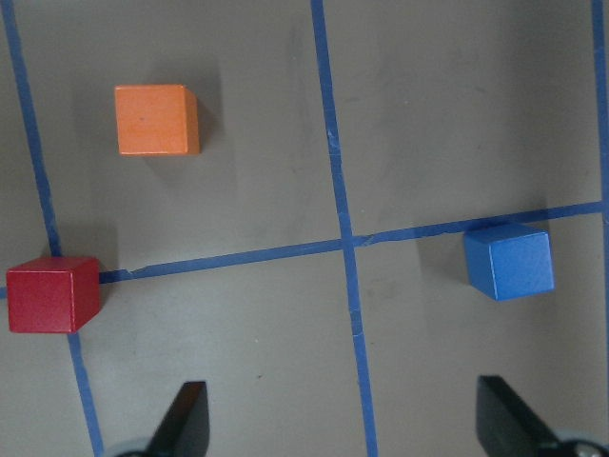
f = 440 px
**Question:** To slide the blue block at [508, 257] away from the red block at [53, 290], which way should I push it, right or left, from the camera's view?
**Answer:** right

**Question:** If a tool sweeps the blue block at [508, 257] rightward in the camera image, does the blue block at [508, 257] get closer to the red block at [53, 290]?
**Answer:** no

